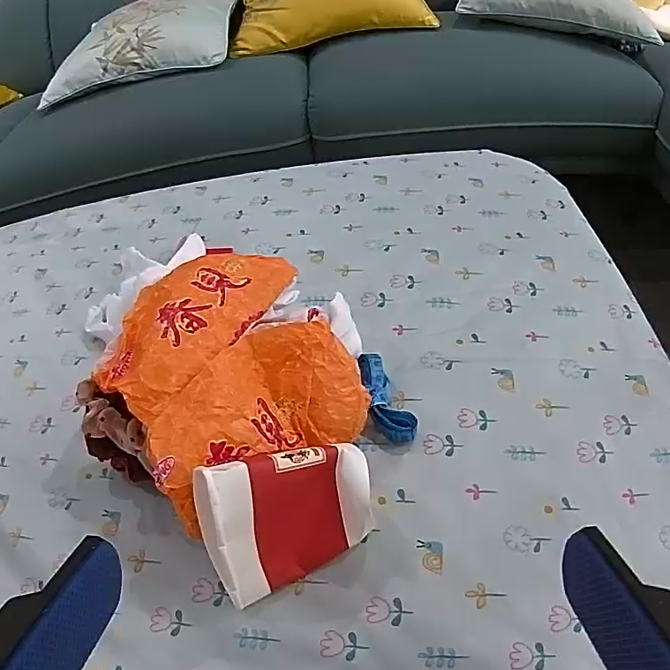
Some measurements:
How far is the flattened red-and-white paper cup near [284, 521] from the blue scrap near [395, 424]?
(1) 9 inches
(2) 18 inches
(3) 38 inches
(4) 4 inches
(4) 4 inches

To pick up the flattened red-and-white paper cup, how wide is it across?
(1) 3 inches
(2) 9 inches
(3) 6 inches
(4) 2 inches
(1) 3 inches

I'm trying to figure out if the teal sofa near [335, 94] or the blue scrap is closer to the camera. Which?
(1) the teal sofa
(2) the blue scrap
(2) the blue scrap

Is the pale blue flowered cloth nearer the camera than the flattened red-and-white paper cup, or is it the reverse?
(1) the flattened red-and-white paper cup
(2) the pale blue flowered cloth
(1) the flattened red-and-white paper cup

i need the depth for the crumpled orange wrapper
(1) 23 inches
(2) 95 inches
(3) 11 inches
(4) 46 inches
(3) 11 inches

